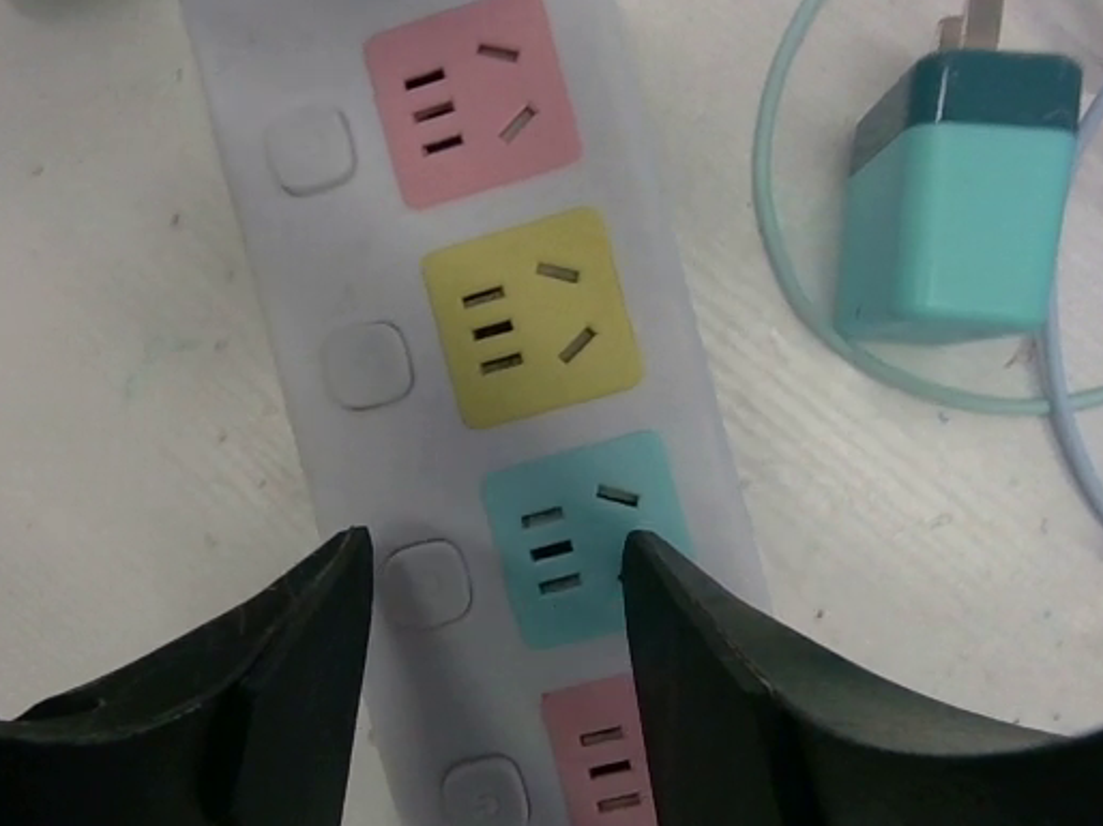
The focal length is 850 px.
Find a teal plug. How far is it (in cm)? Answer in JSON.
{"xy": [962, 168], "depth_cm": 13.5}
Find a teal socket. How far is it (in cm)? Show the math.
Position in the image: (565, 511)
Opposite edges: (502, 566), (682, 518)
Apparent size = √((682 − 502)² + (566 − 518)²) = 186 px
Real size ≈ 3.3 cm
Depth = focal length × real size ÷ apparent size = 850 × 3.3 ÷ 186 = 15.1 cm
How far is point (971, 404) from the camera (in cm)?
17.3
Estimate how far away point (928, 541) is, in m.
0.175
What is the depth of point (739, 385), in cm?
17.8
